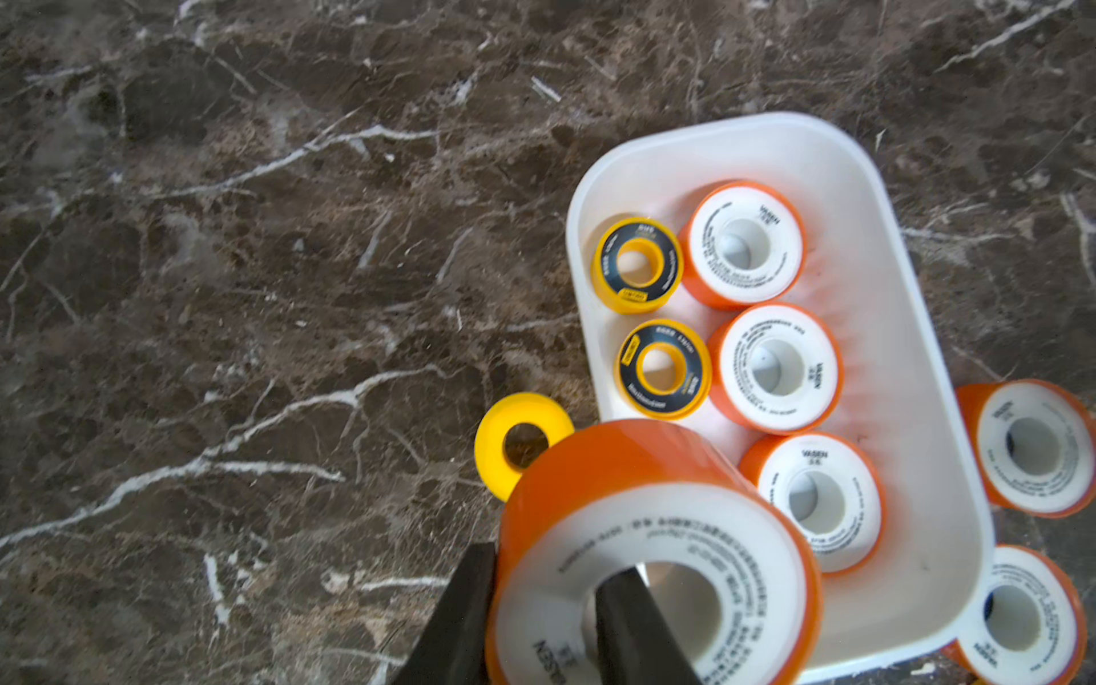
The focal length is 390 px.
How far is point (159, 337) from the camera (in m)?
0.250
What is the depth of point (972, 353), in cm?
24.9
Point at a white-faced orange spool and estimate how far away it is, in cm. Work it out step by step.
Position in the image: (744, 244)
Opposite edges: (682, 249), (804, 239)
Size in the image = √((804 - 682)² + (249 - 239)²) = 122 px
Physical size ≈ 7.4 cm
Depth = focal length · physical size / size in the image = 390 · 7.4 / 122 = 23.7 cm
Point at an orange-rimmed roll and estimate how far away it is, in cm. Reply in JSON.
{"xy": [629, 495], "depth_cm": 7.3}
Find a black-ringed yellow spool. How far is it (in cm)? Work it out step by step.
Position in the image: (629, 293)
Opposite edges: (637, 217), (637, 313)
Size in the image = 313 - 217 = 96 px
Physical size ≈ 5.6 cm
Depth = focal length · physical size / size in the image = 390 · 5.6 / 96 = 22.8 cm
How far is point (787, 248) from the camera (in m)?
0.230
